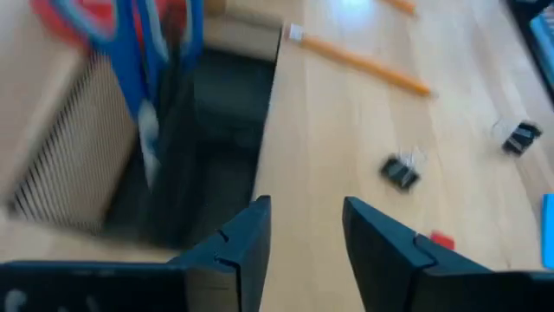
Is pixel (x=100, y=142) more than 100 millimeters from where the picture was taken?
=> yep
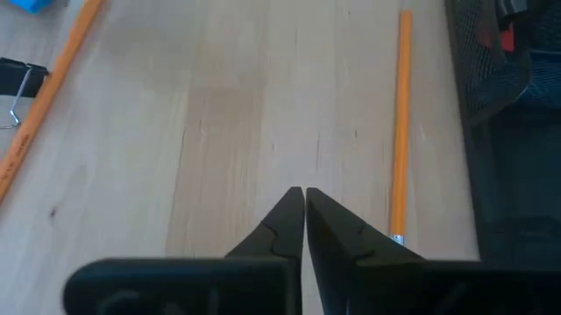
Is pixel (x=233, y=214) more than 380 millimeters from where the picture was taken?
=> nope
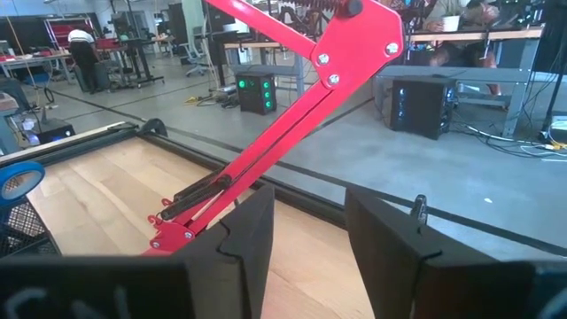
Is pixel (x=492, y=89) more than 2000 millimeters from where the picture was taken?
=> yep
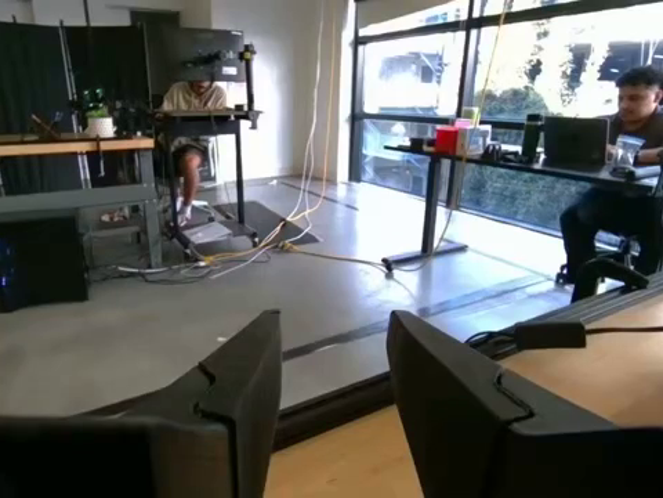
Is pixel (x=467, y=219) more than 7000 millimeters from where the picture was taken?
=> nope
